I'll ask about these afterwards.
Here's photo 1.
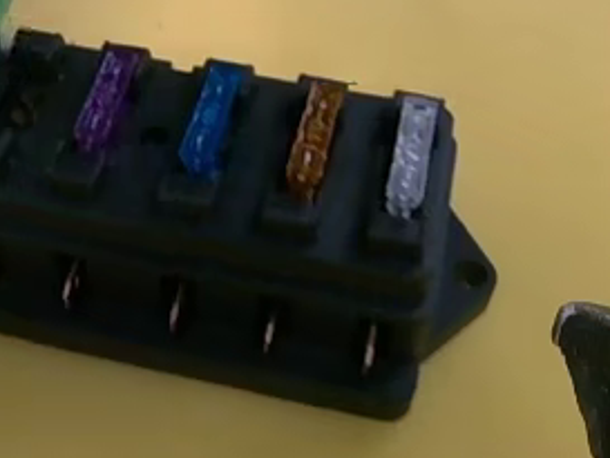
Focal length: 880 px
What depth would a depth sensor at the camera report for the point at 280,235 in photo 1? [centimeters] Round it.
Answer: Close to 14 cm.
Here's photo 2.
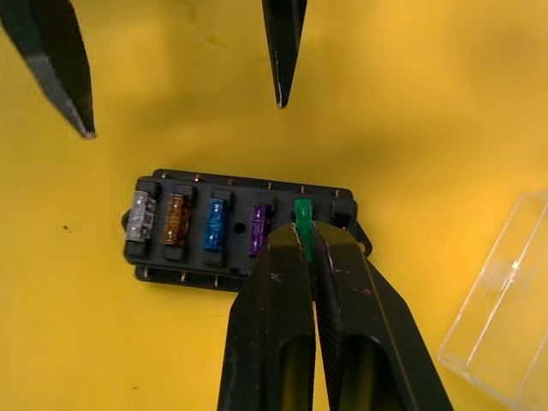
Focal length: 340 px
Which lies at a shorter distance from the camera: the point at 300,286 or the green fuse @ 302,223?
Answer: The point at 300,286 is closer to the camera.
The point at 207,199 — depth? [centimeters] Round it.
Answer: The point at 207,199 sits about 14 cm away.
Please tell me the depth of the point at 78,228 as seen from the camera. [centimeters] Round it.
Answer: Close to 16 cm.
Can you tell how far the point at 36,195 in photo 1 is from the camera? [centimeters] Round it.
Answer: Estimated at 14 cm.
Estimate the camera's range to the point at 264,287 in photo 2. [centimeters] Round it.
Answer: Its depth is about 7 cm.
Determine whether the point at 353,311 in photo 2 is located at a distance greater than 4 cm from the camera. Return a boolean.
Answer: True
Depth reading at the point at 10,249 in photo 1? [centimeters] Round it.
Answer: Its depth is about 15 cm.
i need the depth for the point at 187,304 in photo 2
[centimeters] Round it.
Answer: It's 15 cm away.
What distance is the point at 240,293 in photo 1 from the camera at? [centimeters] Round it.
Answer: Depth: 15 cm.
